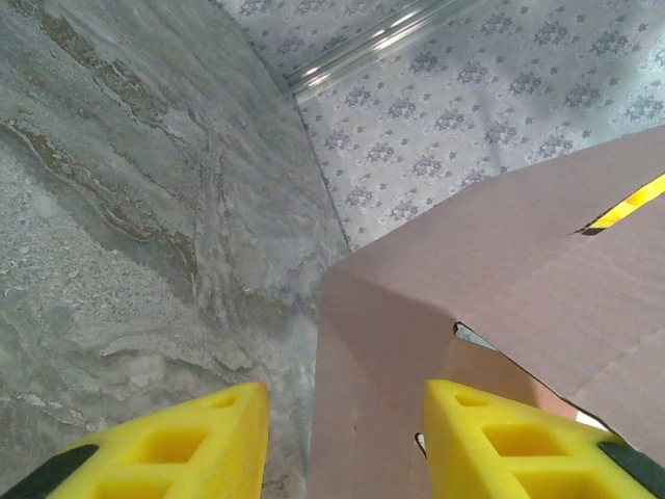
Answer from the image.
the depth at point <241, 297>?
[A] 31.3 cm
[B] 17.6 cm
[A]

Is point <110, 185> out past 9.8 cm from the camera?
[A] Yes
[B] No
[A]

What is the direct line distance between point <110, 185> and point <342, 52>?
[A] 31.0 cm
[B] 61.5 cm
[B]

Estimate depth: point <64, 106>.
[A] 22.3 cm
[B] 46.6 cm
[A]

